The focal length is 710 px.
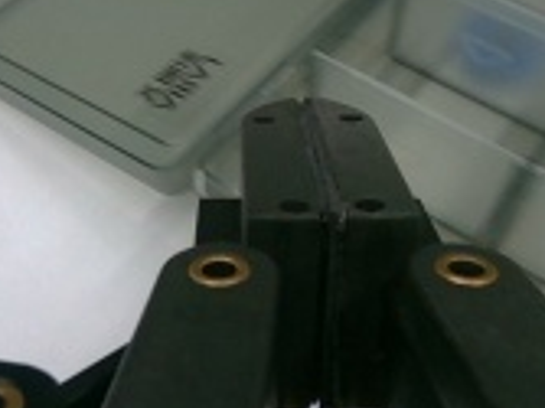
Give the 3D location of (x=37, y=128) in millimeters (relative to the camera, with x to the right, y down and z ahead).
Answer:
(-78, -25, 233)

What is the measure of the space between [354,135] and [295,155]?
0.01 meters

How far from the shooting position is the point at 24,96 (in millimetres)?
227

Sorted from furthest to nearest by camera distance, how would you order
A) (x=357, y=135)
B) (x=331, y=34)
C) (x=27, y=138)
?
(x=27, y=138) → (x=331, y=34) → (x=357, y=135)

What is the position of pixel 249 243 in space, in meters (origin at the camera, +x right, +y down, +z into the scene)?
(-0.003, 0.005, 0.086)

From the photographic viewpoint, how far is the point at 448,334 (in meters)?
0.07

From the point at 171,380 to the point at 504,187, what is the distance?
0.453 ft

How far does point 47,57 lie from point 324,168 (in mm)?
178

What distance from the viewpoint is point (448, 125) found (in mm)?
179

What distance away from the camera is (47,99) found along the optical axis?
23.2 cm

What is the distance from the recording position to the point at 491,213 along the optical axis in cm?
19.1

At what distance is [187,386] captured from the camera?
0.06 metres

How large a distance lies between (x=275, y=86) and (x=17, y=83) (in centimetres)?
10.3

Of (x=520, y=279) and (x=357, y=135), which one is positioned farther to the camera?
(x=357, y=135)

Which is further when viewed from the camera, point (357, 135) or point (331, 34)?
point (331, 34)

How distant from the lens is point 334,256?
8.7 cm

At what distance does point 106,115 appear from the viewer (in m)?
0.23

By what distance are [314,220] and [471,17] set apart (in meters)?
0.15

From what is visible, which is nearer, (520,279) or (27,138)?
(520,279)

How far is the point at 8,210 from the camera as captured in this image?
215 mm

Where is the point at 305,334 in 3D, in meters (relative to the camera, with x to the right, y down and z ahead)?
(0.004, 0.016, 0.089)

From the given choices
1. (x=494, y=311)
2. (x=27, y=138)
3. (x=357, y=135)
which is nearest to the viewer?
(x=494, y=311)
